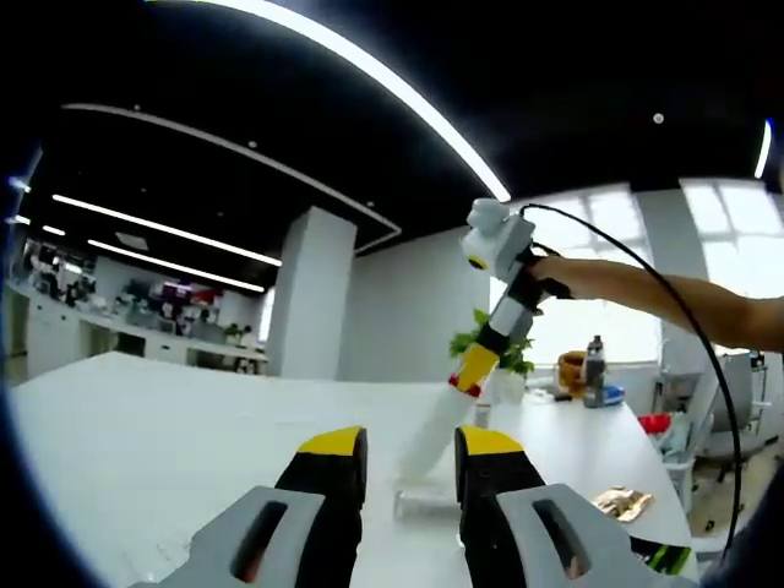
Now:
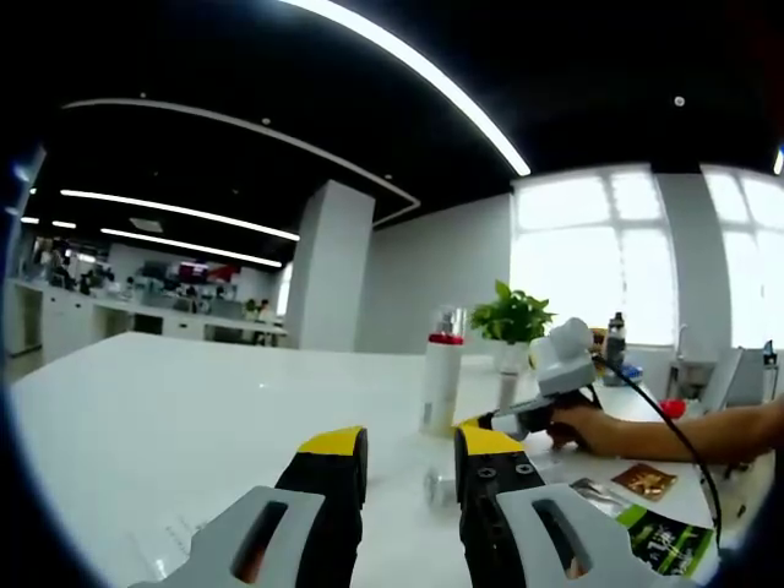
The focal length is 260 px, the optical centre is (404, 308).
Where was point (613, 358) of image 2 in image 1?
[593, 380]
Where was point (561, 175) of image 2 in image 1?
[540, 200]
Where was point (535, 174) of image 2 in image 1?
[515, 200]
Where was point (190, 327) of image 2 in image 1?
[172, 350]
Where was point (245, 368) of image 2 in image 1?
[228, 394]
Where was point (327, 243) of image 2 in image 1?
[309, 269]
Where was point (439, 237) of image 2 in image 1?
[419, 264]
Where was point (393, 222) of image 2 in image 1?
[375, 249]
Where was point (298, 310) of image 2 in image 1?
[279, 336]
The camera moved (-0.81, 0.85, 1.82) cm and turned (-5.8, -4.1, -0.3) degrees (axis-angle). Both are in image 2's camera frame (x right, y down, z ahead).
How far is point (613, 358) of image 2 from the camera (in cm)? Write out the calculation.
Same point in image 1: (593, 380)
Lens distortion: too large to triangulate
Estimated depth ≈ 63.9 cm
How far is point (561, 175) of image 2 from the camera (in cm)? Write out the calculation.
Same point in image 1: (540, 200)
Lens distortion: too large to triangulate
Estimated depth ≈ 206.0 cm
